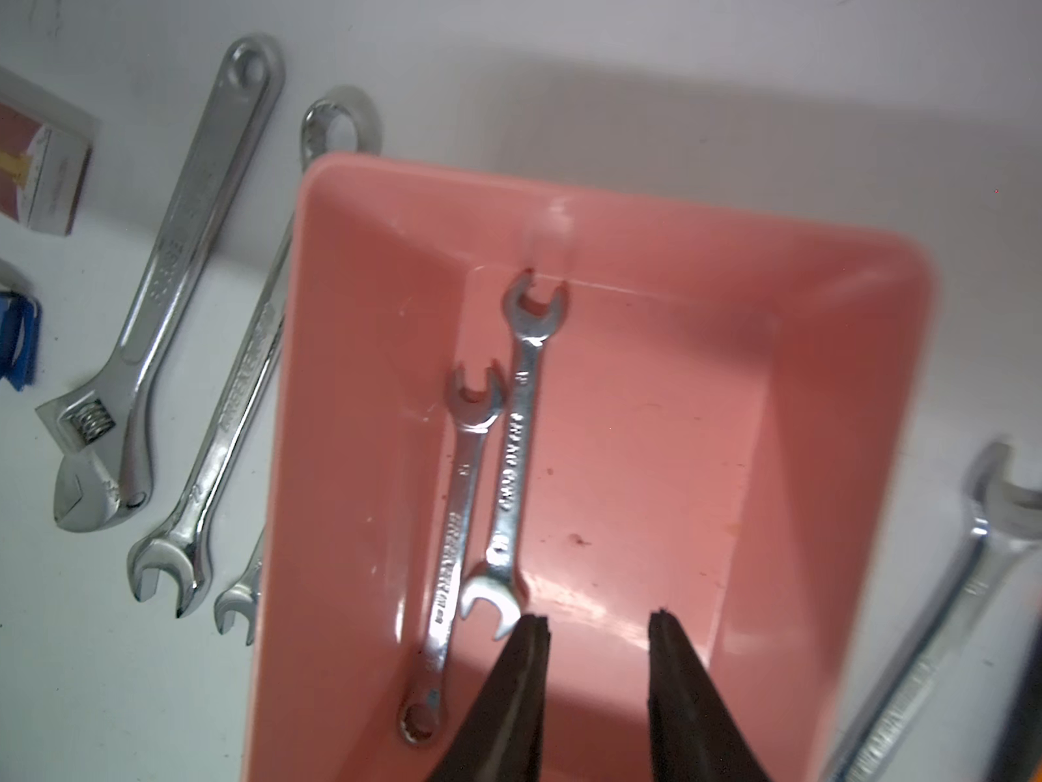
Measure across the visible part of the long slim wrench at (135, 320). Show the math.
True span ≈ 21.3 cm
Edges: (69, 530), (200, 118)
Apparent span = √((200 - 69)² + (530 - 118)²) = 432 px
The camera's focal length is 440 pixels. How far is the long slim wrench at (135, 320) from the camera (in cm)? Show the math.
Distance = focal length × true span / apparent span = 440 × 21.3 / 432 = 21.7 cm
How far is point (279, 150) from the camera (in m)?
0.208
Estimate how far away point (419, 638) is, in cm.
21.1
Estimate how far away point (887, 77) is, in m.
0.177
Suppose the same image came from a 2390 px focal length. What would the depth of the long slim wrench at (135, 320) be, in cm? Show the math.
Distance = focal length × true span / apparent span = 2390 × 21.3 / 432 = 117.8 cm
